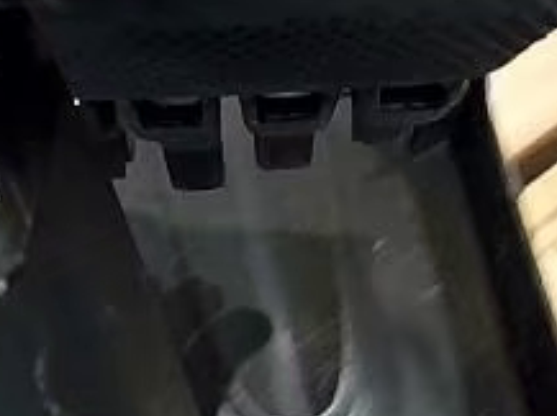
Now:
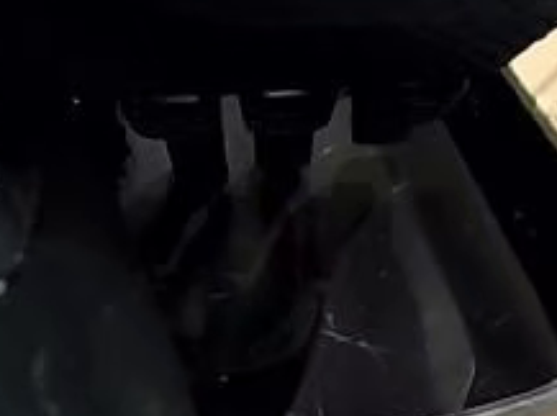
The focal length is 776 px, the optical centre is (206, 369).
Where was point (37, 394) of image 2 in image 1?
on the gripper
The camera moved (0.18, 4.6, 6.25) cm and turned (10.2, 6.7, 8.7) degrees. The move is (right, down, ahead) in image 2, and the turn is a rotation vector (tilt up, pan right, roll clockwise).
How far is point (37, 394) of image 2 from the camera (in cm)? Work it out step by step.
Match in image 1: it moves with the camera, so can't triangulate
Depth by eye ≈ 5.9 cm
